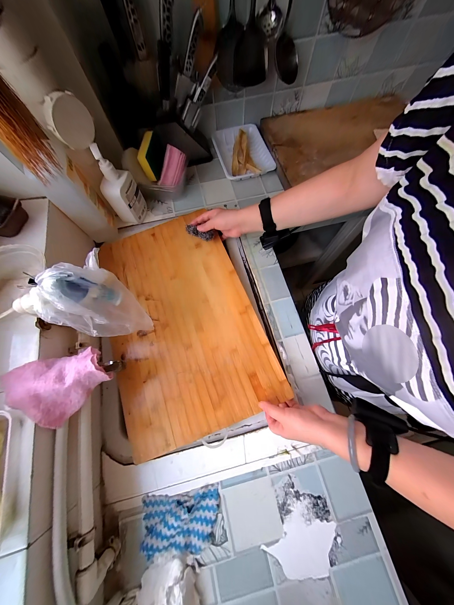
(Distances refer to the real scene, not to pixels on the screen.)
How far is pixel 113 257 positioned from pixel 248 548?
0.707 m

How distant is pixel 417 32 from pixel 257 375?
115.3 centimetres

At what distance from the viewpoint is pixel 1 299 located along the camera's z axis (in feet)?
1.142

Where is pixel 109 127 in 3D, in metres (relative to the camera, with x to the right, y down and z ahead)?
(-0.318, -0.474, 0.523)

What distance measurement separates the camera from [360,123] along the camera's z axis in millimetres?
684

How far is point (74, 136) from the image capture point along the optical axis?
40.0 centimetres

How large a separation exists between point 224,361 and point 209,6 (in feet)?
2.806

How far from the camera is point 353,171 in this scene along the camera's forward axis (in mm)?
317

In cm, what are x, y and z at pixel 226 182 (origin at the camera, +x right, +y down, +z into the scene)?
(-0.2, -40.8, 65.7)

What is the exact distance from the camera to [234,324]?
0.455 metres

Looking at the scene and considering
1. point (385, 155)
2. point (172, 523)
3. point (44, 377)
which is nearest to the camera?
point (385, 155)

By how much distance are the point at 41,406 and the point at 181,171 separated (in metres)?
0.652

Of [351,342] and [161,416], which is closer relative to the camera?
[351,342]

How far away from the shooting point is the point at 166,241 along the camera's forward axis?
55.2cm

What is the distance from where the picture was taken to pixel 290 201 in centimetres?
39.3

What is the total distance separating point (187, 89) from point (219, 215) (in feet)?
1.307

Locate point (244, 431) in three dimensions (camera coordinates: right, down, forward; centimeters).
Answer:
(3.7, 27.5, 40.9)

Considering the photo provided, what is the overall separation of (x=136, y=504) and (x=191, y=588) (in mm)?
152

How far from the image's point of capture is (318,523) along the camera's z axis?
358 millimetres

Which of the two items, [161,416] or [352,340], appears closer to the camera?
[352,340]

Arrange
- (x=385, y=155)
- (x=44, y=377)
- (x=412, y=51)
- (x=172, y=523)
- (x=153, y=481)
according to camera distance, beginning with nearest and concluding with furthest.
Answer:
(x=385, y=155) → (x=44, y=377) → (x=172, y=523) → (x=153, y=481) → (x=412, y=51)

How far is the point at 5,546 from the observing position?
246mm
